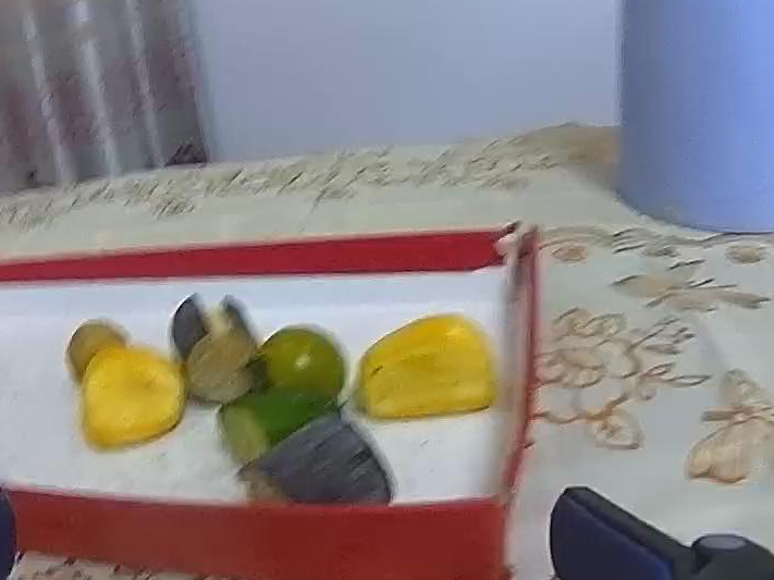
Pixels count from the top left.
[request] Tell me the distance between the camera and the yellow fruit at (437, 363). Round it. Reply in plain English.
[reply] In this image, the depth of the yellow fruit at (437, 363) is roughly 0.28 meters.
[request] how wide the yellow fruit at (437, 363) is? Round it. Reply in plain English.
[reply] Side to side, the width of the yellow fruit at (437, 363) is about 0.05 meters.
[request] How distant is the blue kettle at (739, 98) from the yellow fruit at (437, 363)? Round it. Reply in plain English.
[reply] Measured point to point, the yellow fruit at (437, 363) and the blue kettle at (739, 98) are 0.26 meters apart.
